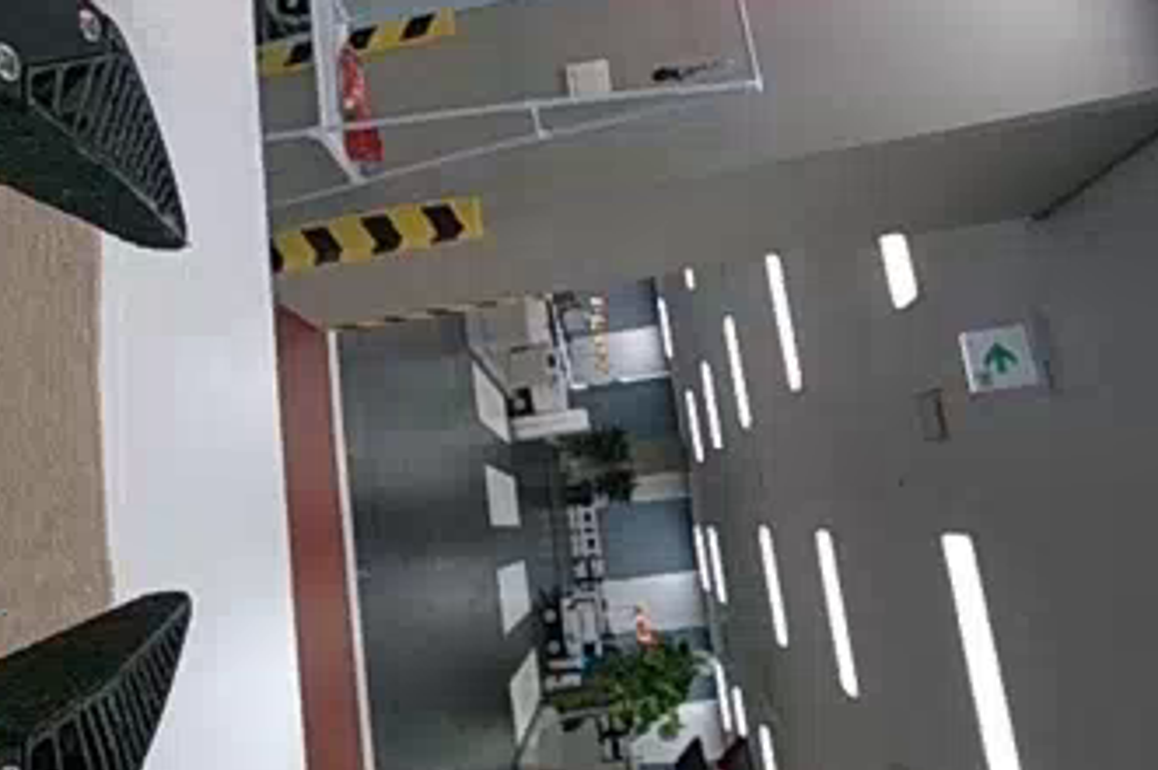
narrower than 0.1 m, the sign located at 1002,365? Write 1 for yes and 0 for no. 0
